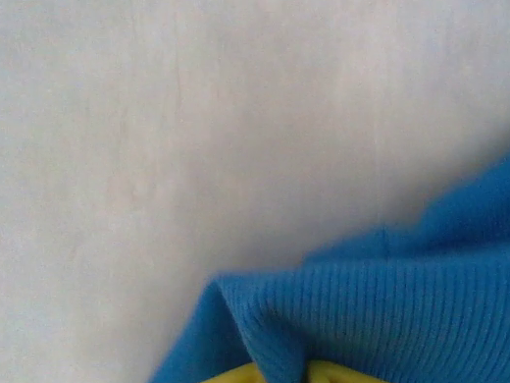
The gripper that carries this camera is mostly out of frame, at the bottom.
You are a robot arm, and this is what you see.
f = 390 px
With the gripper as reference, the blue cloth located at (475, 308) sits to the right.
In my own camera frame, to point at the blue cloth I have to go up.
